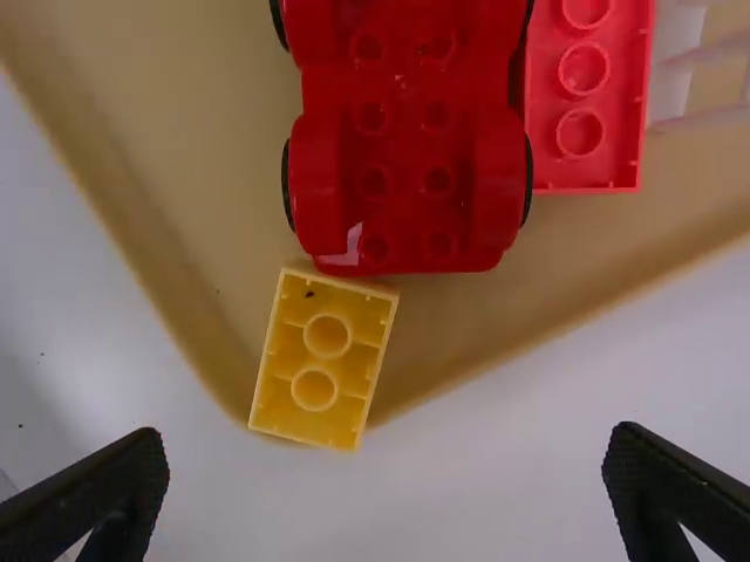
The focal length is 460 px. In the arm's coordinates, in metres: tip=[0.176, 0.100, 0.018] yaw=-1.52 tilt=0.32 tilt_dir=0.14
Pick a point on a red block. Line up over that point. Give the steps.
Red block: pixel (584, 105)
Where the gripper would land: (391, 368)
Error right in the image ~ 0.049 m
Error up in the image ~ 0.077 m
Image right, in the arm's axes = (cos(yaw), sin(yaw)) = (cos(-1.52), sin(-1.52)) = (0.051, -0.999)
Image up, in the arm's axes = (-sin(yaw), cos(yaw)) = (0.999, 0.051)
Move = error right * image right + error up * image up = 0.049 * (0.051, -0.999) + 0.077 * (0.999, 0.051) = (0.079, -0.045) m
New position = tip + move = (0.176, 0.100) + (0.079, -0.045) = (0.255, 0.055) m
Length of the move = sqrt(0.079**2 + (-0.045)**2) = 0.091 m
Already lined up (within 0.02 m)? 0.091 >= 0.02, so no
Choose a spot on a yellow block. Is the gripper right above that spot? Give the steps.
Yellow block: pixel (316, 360)
Where the gripper would land: (391, 368)
Error right in the image ~ -0.022 m
Error up in the image ~ 0.008 m
Image right, in the arm's axes = (cos(yaw), sin(yaw)) = (cos(-1.52), sin(-1.52)) = (0.051, -0.999)
Image up, in the arm's axes = (-sin(yaw), cos(yaw)) = (0.999, 0.051)
Move = error right * image right + error up * image up = -0.022 * (0.051, -0.999) + 0.008 * (0.999, 0.051) = (0.007, 0.022) m
New position = tip + move = (0.176, 0.100) + (0.007, 0.022) = (0.183, 0.122) m
Length of the move = sqrt(0.007**2 + 0.022**2) = 0.023 m
Lined up (within 0.02 m)? 0.023 >= 0.02, so no
